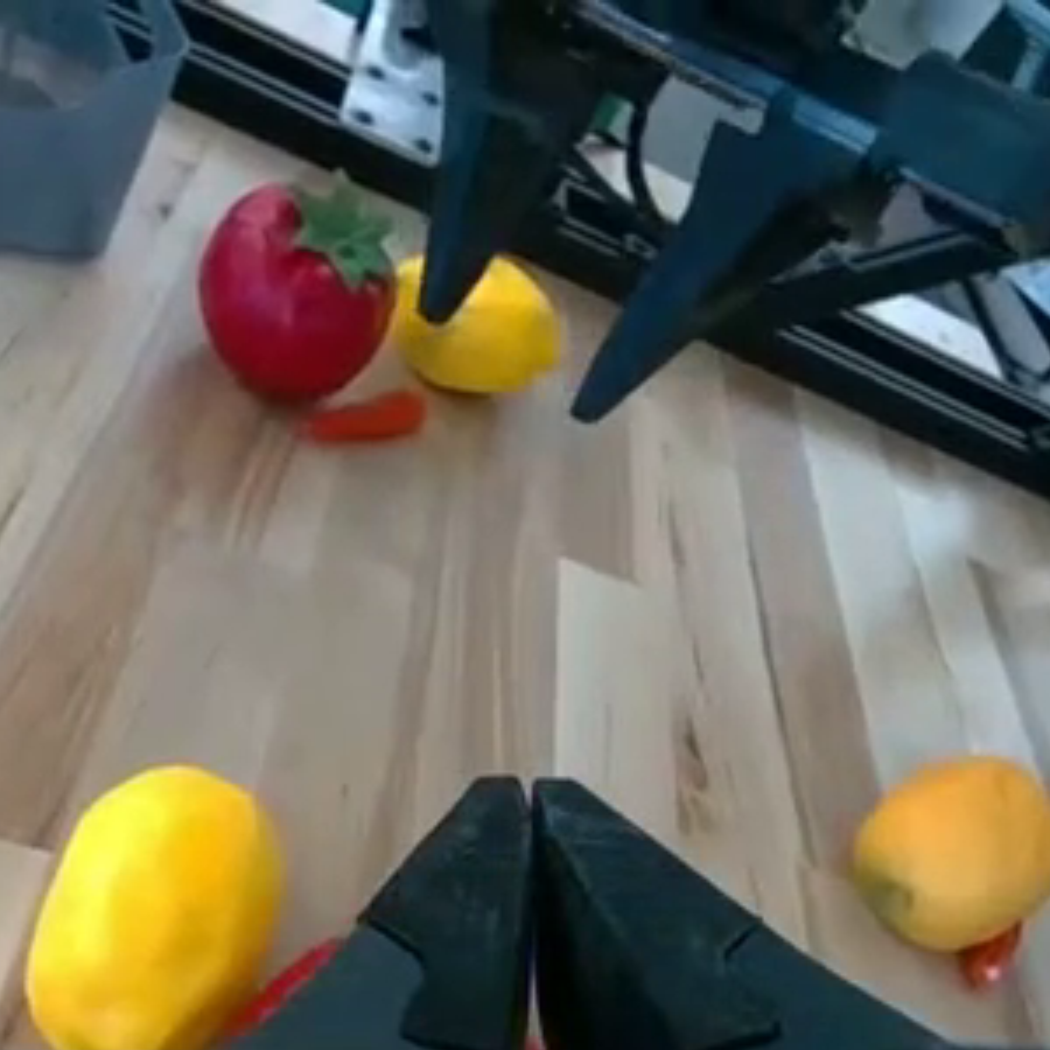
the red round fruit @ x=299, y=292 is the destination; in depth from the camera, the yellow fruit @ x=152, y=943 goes farther
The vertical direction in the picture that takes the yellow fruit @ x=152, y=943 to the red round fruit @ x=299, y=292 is up.
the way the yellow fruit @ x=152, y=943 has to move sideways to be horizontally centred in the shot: right.
